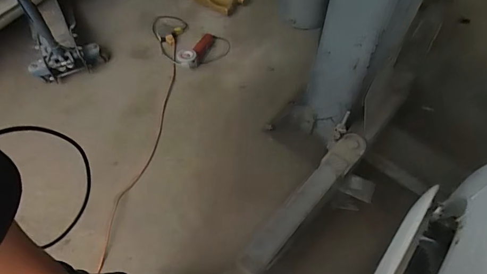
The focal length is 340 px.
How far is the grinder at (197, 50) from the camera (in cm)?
178.2
